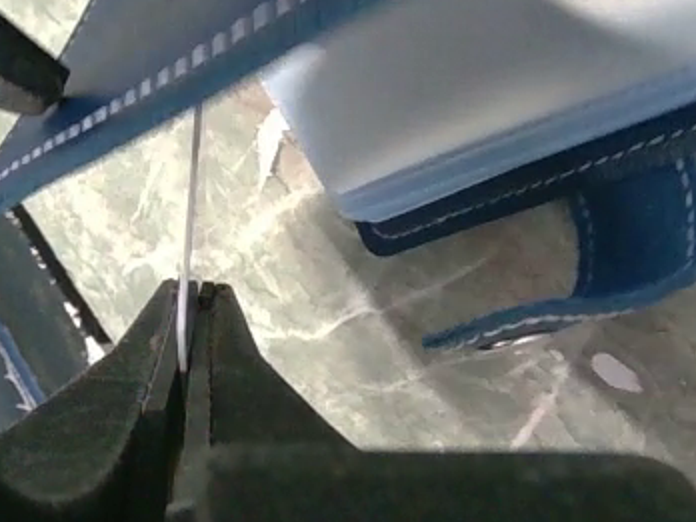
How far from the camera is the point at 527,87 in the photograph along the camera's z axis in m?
0.12

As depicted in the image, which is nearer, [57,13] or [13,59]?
[13,59]

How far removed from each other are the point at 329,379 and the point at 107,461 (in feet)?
0.44

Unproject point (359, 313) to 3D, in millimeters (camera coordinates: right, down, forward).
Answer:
(2, 11, 189)

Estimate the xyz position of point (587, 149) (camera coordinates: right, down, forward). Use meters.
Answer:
(0.034, -0.017, 0.132)

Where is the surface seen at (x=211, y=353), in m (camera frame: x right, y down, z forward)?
(-0.017, 0.011, 0.107)

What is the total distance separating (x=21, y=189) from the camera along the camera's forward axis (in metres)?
0.10

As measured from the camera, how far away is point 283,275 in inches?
8.06

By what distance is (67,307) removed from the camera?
0.30 metres

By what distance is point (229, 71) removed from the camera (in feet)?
0.25

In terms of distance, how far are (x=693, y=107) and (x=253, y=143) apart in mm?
105

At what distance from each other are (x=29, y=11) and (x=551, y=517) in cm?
27.3

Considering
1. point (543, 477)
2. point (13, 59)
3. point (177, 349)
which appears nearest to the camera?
point (543, 477)

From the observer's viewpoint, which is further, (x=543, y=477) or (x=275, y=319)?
(x=275, y=319)

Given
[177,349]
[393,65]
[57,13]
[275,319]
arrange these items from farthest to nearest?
[57,13] > [275,319] > [393,65] > [177,349]

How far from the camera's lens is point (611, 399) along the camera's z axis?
5.91 inches

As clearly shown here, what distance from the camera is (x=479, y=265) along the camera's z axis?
0.16 meters

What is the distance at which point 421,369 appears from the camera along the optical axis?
180 millimetres

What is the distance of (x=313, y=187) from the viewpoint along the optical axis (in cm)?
18.9

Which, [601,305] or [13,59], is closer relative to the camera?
[13,59]

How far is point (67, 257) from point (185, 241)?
87 mm

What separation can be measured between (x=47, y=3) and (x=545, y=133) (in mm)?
190

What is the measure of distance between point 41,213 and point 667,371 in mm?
226
